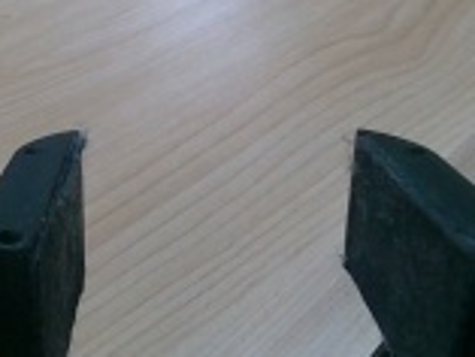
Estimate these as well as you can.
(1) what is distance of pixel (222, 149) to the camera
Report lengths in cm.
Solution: 29.7 cm.
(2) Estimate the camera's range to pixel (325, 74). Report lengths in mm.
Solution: 324 mm.
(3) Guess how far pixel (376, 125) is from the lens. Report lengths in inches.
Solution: 11.9 in.
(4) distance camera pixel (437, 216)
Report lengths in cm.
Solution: 8.2 cm.
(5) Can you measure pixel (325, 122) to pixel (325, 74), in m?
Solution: 0.032 m.
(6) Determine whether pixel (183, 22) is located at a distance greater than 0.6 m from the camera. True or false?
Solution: False.
